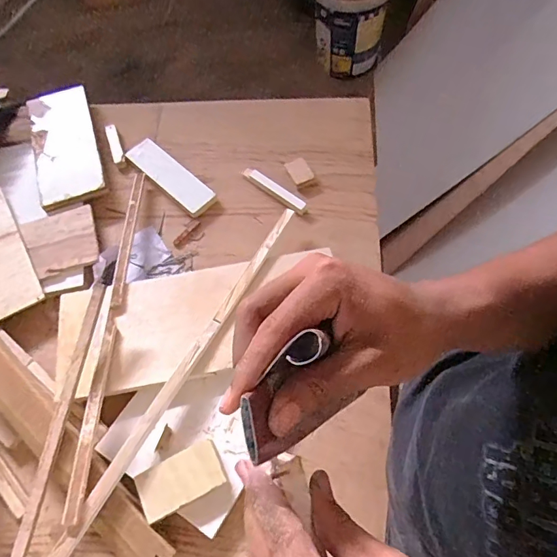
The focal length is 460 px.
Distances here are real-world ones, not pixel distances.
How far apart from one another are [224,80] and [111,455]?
186.1 centimetres

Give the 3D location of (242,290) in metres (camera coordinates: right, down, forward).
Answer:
(-0.057, 0.019, 0.716)

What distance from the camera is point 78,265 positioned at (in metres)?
0.77

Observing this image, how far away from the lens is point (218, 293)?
71.5 centimetres

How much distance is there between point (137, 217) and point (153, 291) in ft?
0.54

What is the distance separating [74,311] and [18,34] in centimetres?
189.3

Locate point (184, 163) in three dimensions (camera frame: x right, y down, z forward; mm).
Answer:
(-178, -216, 860)

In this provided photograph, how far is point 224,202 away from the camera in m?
0.83

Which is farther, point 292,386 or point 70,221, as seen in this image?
point 70,221

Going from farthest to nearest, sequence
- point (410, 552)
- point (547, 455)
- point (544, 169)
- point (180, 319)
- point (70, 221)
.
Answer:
point (544, 169) → point (70, 221) → point (180, 319) → point (410, 552) → point (547, 455)

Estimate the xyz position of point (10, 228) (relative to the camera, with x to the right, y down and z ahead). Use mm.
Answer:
(-466, -87, 796)

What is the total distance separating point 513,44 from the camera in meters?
1.14

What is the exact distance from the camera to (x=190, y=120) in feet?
3.01

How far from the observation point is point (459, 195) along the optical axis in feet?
4.72

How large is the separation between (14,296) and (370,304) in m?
0.69

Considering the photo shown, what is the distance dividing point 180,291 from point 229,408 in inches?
19.98

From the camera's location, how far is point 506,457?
0.35 meters

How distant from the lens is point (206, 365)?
667mm

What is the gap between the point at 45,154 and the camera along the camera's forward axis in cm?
85.6

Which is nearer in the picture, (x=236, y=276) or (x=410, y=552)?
(x=410, y=552)

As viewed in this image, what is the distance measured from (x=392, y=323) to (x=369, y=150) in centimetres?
69.7

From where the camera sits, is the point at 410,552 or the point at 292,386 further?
the point at 410,552

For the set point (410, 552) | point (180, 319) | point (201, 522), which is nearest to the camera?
point (410, 552)
